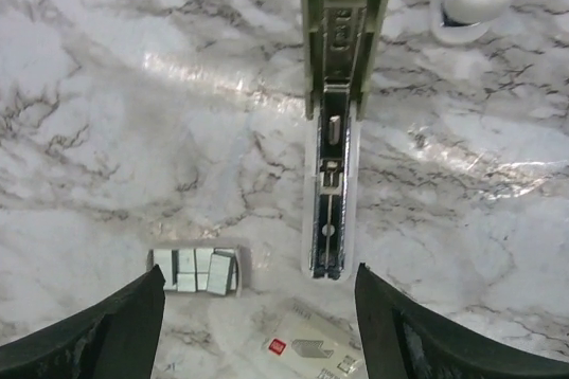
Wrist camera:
Relative to the gripper, is the staples at pixel (197, 270) on the left? Answer: Yes
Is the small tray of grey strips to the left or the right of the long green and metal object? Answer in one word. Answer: left
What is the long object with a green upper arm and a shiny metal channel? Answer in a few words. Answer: an opened stapler
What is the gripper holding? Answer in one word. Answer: nothing
Is the opened stapler at pixel (335, 128) less than 8 in from the gripper's fingertips? Answer: Yes
Quick one: depth of the staples at pixel (197, 270) in inches? A rough figure will do. Tell me briefly. Answer: 10 in.
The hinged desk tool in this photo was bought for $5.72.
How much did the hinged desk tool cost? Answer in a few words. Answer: $5.72
